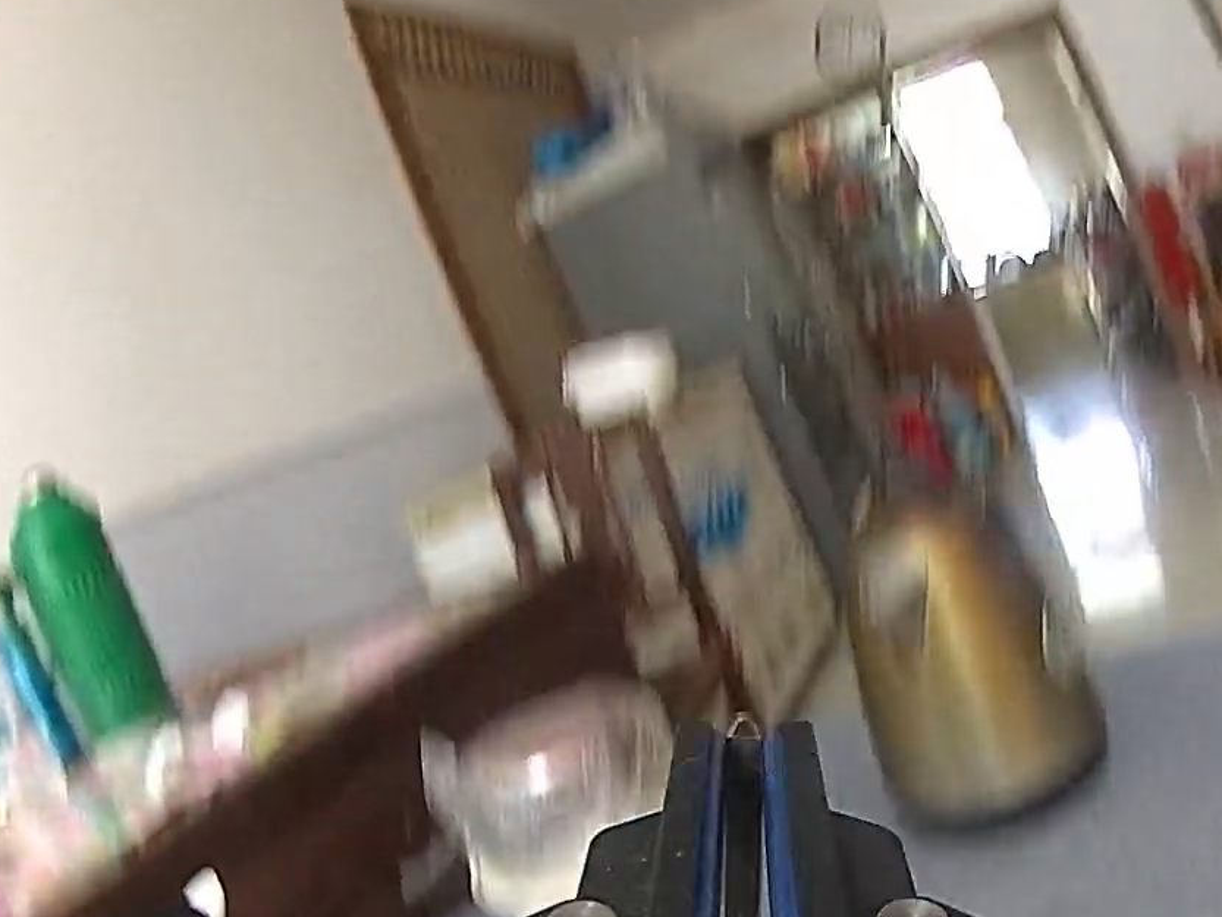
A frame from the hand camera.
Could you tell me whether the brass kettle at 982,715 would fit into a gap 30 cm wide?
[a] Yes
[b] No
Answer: [a] Yes
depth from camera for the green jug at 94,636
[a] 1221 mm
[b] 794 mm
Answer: [b] 794 mm
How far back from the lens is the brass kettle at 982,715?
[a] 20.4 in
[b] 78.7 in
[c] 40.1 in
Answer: [a] 20.4 in
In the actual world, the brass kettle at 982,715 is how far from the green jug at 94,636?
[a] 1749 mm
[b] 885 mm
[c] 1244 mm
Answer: [b] 885 mm
